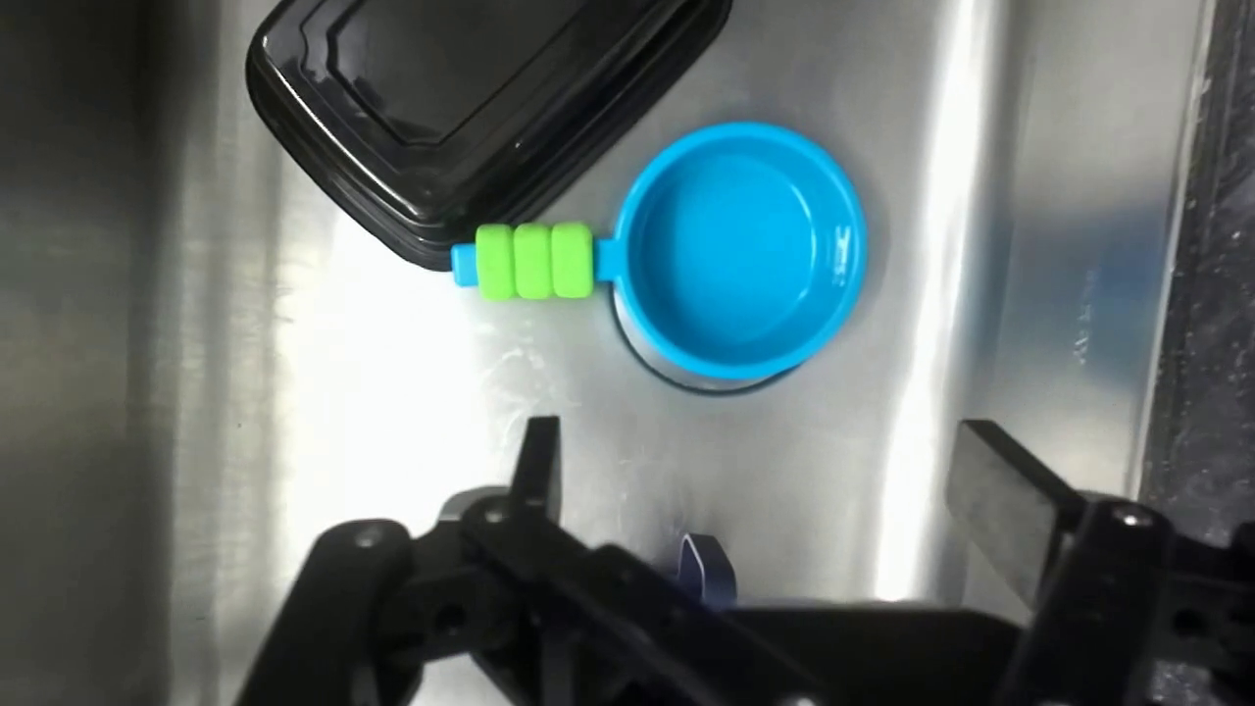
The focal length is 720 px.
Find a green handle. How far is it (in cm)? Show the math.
Location: (533, 262)
Edge pixels: (453, 263), (593, 260)
Span in the image = √((593 - 453)² + (263 - 260)²) = 140 px
Actual span ≈ 6.4 cm
Distance from the camera = focal length × actual span / span in the image = 720 × 6.4 / 140 = 32.9 cm
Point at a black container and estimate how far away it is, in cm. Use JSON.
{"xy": [471, 109], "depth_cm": 30.0}
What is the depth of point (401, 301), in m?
0.36
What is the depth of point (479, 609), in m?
0.12
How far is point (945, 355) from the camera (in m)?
0.37
